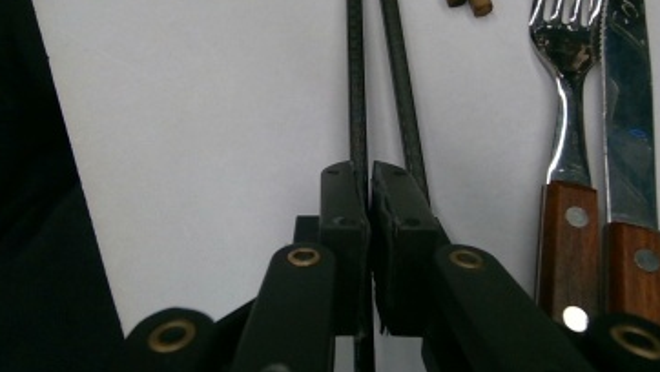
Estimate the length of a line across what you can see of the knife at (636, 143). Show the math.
Real size: about 1.5 cm
Edges: (605, 146), (654, 142)
Size in the image = sqrt((654 - 605)^2 + (146 - 142)^2) = 49 px
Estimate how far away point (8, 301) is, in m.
0.193
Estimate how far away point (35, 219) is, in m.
0.214
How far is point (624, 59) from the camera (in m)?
0.129
